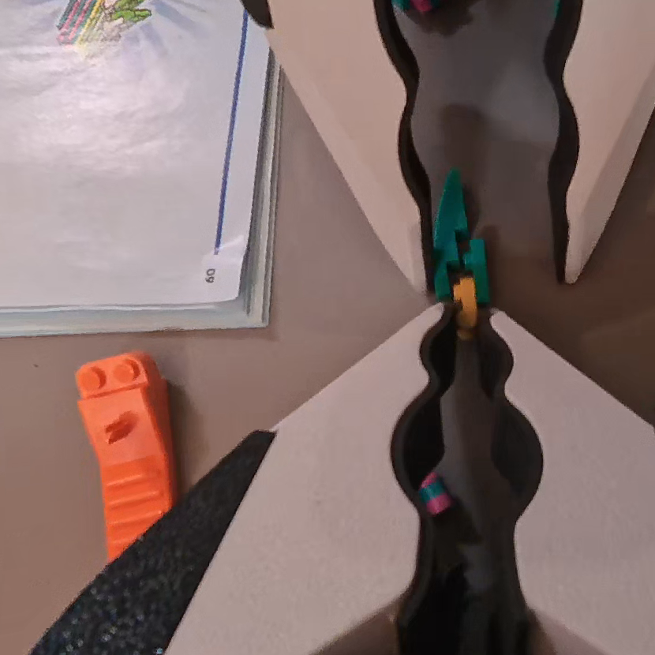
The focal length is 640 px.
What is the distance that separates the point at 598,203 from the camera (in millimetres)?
128

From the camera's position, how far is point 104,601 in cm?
7.5

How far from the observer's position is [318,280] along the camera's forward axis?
16.7 cm

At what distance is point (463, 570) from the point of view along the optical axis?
0.13m

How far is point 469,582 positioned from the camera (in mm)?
133

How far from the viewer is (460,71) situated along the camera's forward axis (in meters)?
0.17
